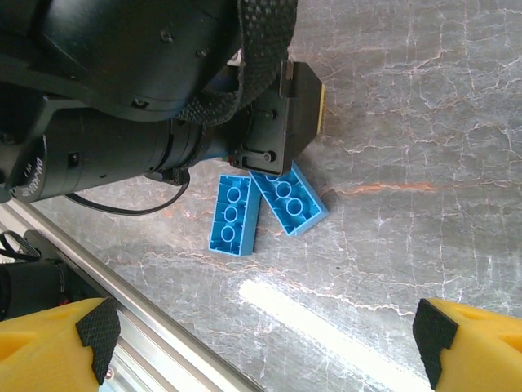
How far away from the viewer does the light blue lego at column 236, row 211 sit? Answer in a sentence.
It's roughly 10.2 inches from the lens.
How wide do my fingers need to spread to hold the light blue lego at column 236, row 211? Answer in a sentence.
That'd be about 1.4 inches.
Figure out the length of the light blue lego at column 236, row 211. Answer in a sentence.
My estimate is 2.5 inches.
